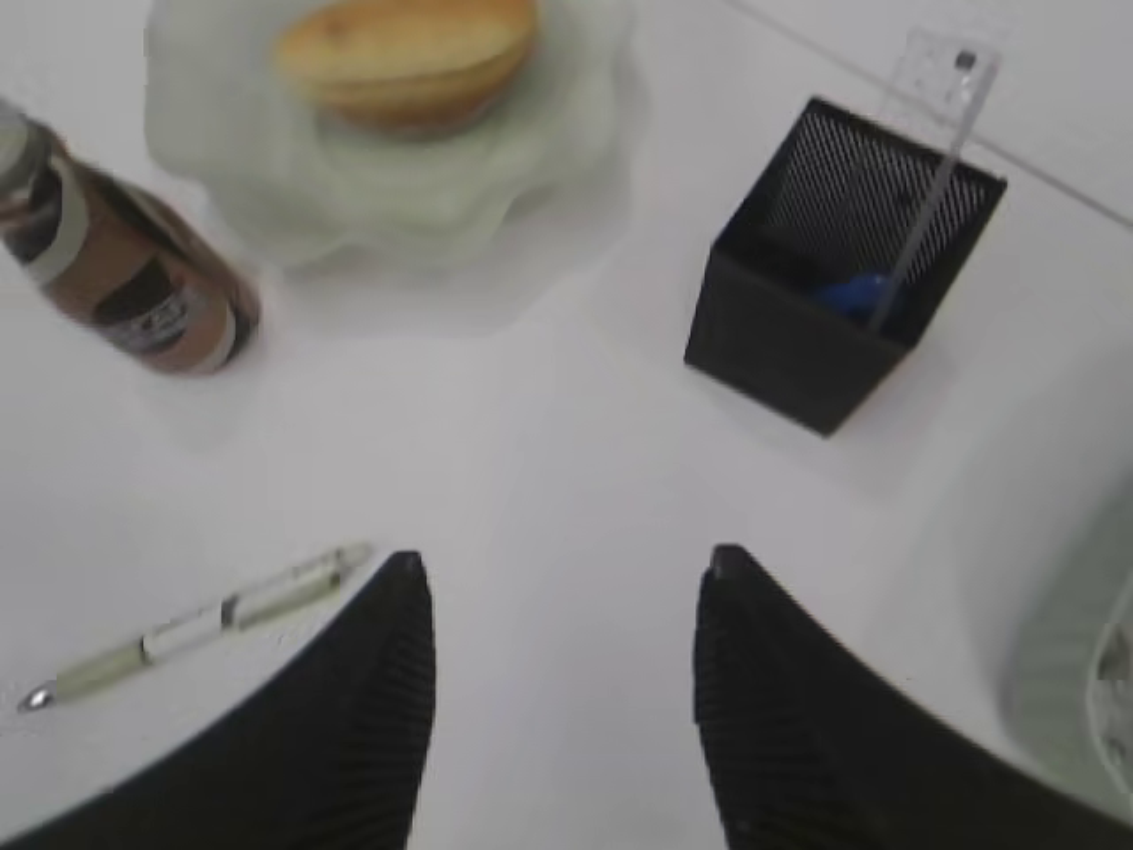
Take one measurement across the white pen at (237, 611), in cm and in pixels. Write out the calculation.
Physical size ≈ 15.4 cm
Edge pixels: (20, 703), (372, 556)
Size in the image = √((372 - 20)² + (703 - 556)²) = 381 px
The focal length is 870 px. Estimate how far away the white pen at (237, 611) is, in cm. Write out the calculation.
Depth = focal length × physical size / size in the image = 870 × 15.4 / 381 = 35.2 cm
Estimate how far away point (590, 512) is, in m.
0.36
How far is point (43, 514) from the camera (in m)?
0.38
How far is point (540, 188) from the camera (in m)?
0.42
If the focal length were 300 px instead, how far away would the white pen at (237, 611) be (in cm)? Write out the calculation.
Depth = focal length × physical size / size in the image = 300 × 15.4 / 381 = 12.1 cm
